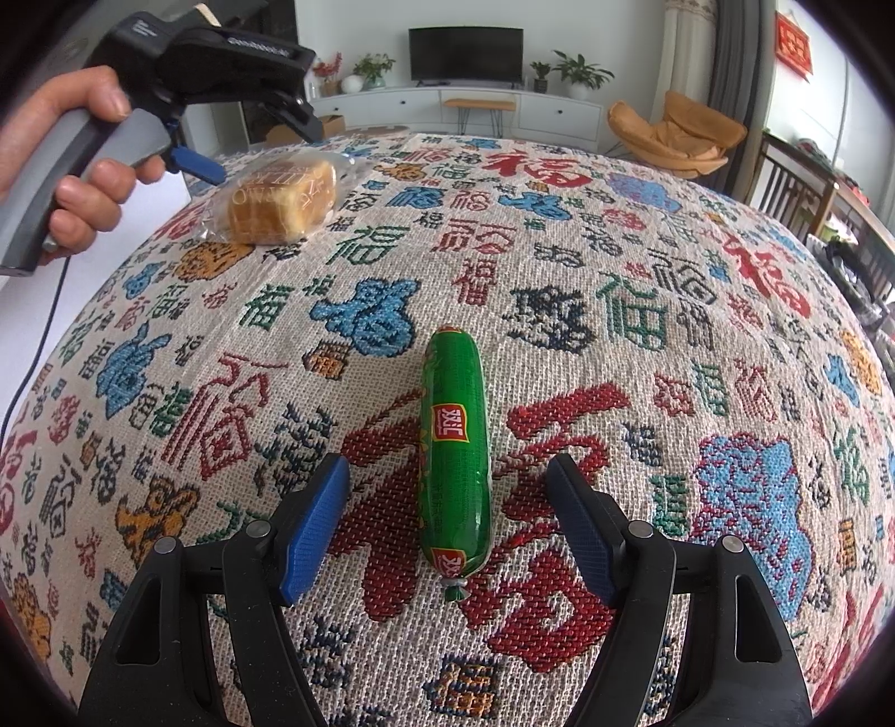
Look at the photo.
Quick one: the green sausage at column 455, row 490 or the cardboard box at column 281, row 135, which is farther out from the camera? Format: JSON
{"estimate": "cardboard box"}

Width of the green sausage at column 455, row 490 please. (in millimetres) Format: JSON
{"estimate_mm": 21}

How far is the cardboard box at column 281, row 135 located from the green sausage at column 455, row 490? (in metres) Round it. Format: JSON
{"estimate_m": 3.06}

